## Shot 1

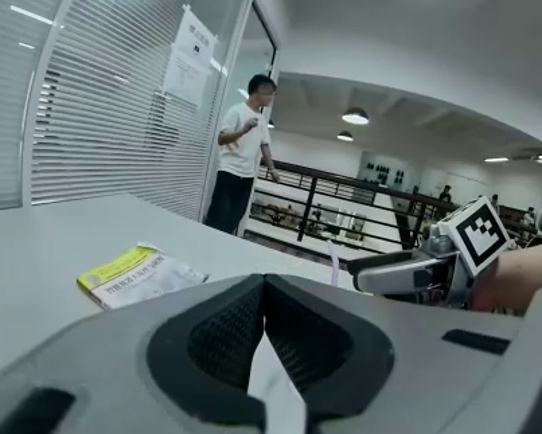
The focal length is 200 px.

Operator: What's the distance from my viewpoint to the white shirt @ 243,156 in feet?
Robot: 5.6
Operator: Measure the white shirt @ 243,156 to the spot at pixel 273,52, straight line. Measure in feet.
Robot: 4.7
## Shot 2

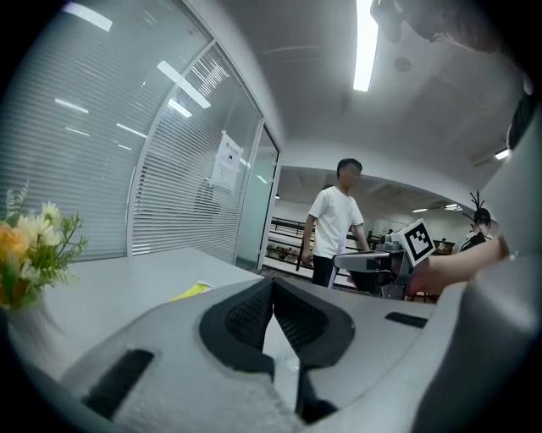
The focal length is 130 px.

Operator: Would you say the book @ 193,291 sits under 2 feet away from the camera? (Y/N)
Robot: Y
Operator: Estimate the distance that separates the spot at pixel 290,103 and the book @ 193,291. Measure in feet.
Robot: 11.0
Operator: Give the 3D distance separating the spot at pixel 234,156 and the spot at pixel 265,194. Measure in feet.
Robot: 3.8
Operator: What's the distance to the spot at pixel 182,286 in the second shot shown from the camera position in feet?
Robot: 1.4
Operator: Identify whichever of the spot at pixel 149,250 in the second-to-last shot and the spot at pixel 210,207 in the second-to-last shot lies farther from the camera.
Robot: spot at pixel 210,207 in the second-to-last shot
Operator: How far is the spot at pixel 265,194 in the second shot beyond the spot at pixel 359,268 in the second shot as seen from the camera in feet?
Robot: 6.8
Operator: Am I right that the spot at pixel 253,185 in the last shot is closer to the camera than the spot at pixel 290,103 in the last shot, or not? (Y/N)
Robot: Y
